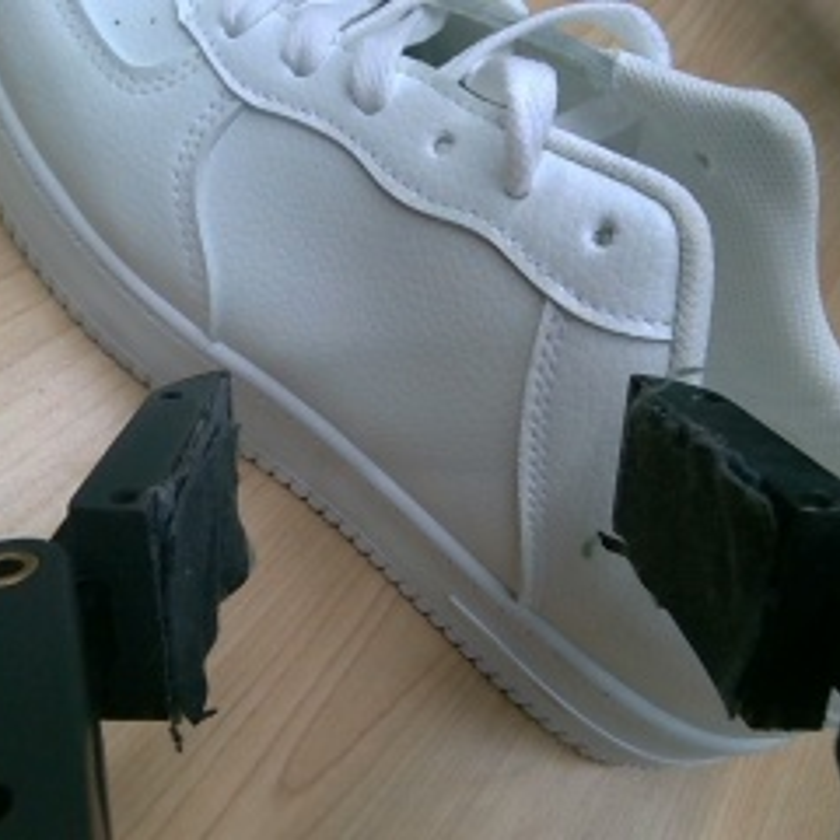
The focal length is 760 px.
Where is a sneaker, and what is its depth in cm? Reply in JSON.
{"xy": [407, 208], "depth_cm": 13.0}
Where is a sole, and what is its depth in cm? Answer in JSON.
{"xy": [593, 712], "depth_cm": 16.5}
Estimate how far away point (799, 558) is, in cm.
6.9
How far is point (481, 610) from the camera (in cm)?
16.4
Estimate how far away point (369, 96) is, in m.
0.13
